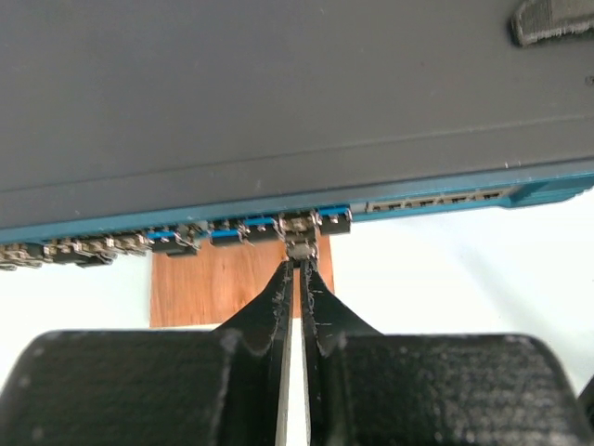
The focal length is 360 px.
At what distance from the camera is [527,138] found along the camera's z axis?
0.421 feet

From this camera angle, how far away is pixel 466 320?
406 mm

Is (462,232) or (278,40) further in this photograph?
(462,232)

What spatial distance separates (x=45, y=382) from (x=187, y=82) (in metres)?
0.139

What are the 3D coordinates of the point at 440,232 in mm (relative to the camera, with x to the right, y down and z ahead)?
(167, 8, 431)

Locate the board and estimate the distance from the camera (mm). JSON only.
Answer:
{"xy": [224, 289], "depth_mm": 424}

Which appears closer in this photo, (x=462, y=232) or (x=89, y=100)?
(x=89, y=100)

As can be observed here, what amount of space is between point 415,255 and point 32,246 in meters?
0.373

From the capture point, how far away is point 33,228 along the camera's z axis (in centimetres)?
14.2

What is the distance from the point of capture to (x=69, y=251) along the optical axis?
148mm

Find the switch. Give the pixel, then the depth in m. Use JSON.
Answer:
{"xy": [278, 93], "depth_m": 0.143}

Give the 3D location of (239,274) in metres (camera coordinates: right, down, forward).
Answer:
(-0.071, 0.057, 0.427)

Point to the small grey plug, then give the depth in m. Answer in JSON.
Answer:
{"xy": [300, 249], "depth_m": 0.143}

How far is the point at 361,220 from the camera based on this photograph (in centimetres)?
16.8

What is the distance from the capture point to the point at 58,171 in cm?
14.5

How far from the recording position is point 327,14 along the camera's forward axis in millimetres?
149

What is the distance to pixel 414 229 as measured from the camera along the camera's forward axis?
0.435 m

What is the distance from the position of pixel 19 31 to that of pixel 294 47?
0.127 meters

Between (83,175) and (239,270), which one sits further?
(239,270)

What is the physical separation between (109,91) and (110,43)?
0.94 inches
